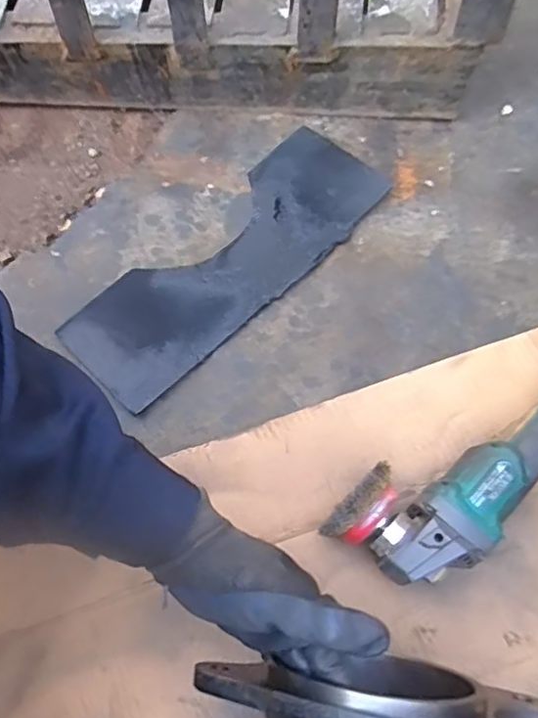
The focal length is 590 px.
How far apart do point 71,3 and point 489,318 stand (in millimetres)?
560

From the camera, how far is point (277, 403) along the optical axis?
608 mm

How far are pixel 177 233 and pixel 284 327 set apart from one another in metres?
0.175

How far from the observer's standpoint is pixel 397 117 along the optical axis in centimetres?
77.8

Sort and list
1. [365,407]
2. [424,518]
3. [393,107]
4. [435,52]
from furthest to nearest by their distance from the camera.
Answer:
[393,107] > [435,52] > [365,407] > [424,518]

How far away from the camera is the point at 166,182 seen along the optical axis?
73.1cm

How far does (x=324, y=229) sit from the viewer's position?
2.291 ft

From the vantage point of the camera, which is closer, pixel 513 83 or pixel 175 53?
pixel 175 53

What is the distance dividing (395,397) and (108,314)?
1.038ft

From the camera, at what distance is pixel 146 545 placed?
335 mm

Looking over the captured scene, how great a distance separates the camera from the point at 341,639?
12.90 inches

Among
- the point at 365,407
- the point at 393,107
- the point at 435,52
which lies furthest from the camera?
the point at 393,107

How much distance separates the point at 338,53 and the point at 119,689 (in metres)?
0.687

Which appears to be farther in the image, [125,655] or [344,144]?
[344,144]

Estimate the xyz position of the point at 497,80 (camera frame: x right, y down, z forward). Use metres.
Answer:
(0.285, -0.349, 0.817)

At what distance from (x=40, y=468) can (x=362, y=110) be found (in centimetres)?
63.2

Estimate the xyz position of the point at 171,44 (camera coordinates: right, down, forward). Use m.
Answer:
(-0.111, -0.351, 0.690)

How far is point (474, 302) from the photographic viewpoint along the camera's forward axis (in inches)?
26.22

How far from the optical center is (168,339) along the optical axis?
0.630 m

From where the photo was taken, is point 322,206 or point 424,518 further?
point 322,206

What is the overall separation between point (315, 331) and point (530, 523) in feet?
0.907

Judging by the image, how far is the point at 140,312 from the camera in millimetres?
644

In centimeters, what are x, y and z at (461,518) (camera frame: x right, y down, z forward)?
(15.4, 13.1, 49.0)
